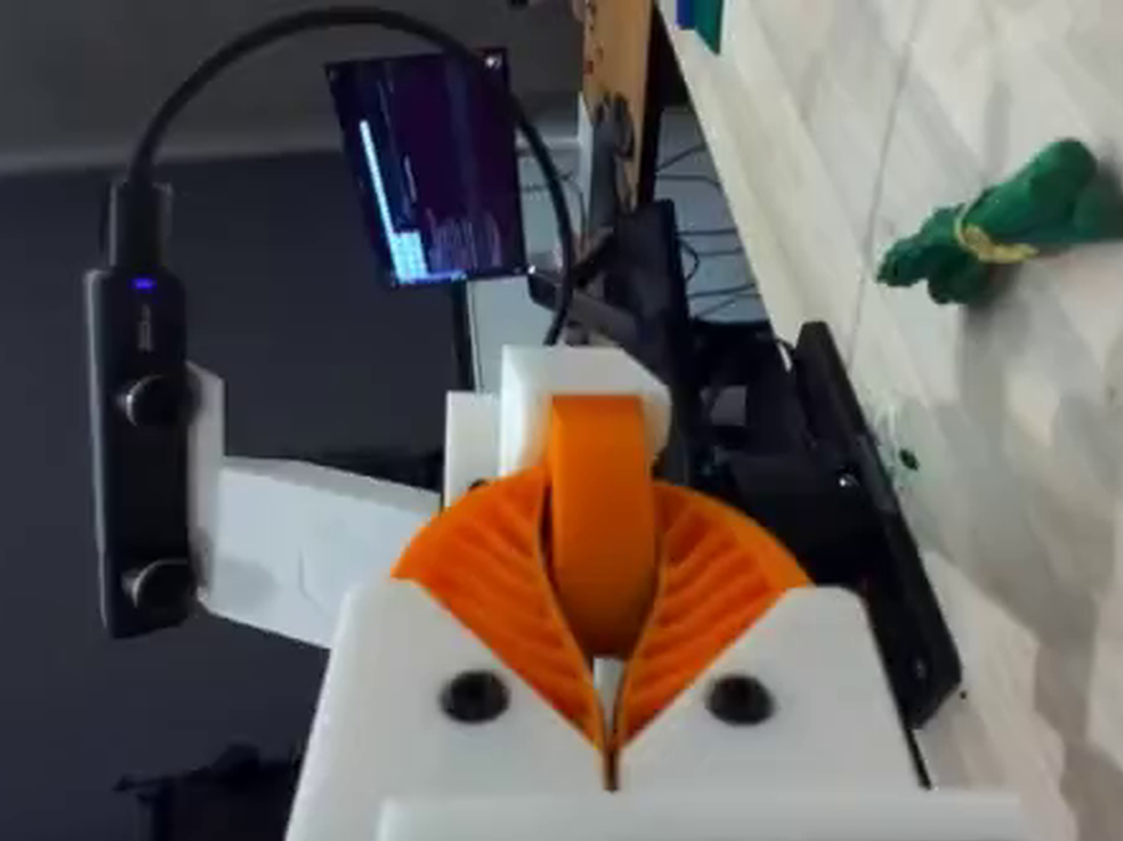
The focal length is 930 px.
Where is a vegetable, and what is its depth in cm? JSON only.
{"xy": [1007, 226], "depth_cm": 26.1}
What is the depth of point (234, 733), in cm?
224.2
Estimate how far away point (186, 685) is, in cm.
227.6
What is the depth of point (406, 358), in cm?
256.0
